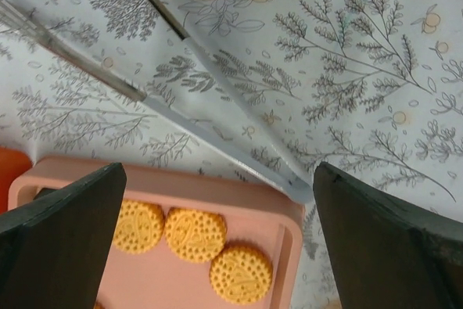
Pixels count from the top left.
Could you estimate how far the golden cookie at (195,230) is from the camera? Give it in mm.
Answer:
255 millimeters
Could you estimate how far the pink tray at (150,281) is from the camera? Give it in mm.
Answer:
283 millimeters
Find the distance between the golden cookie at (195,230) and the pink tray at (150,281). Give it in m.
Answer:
0.072 meters
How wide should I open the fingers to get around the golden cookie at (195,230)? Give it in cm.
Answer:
4.7 centimeters
